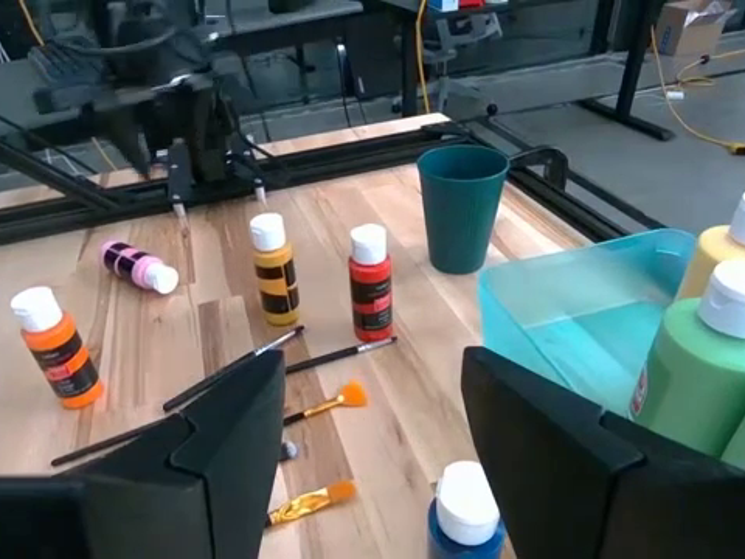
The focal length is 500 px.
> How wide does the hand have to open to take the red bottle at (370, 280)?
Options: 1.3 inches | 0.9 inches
1.3 inches
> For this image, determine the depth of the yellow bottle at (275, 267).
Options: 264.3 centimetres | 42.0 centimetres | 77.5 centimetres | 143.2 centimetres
42.0 centimetres
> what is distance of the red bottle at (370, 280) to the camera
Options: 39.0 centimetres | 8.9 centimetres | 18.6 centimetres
39.0 centimetres
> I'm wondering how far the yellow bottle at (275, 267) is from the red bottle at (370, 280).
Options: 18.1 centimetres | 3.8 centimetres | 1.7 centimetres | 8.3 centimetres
8.3 centimetres
